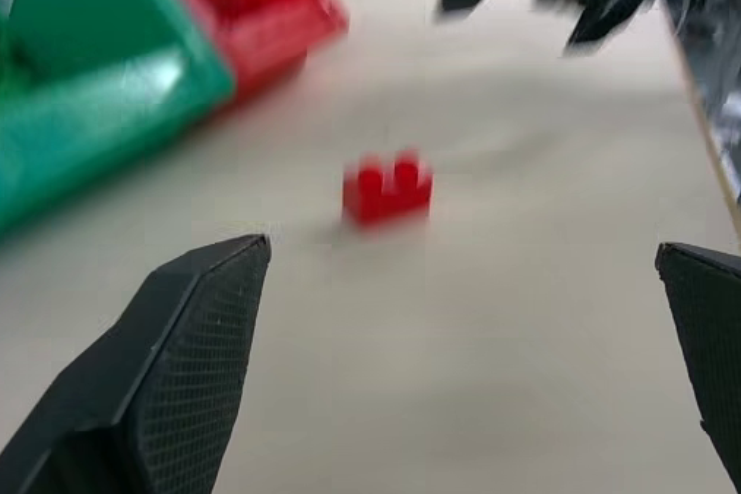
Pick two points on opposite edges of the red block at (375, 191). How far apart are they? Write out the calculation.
Physical span ≈ 3.5 cm
Edges: (342, 197), (432, 183)
Apparent span = √((432 − 342)² + (197 − 183)²) = 91 px
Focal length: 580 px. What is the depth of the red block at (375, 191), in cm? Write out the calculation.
Distance from the camera = focal length × physical span / apparent span = 580 × 3.5 / 91 = 22.3 cm
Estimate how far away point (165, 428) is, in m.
0.062
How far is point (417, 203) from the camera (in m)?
0.231
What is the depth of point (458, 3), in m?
0.373
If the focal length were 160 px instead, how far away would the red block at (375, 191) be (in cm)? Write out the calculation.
Distance from the camera = focal length × physical span / apparent span = 160 × 3.5 / 91 = 6.2 cm
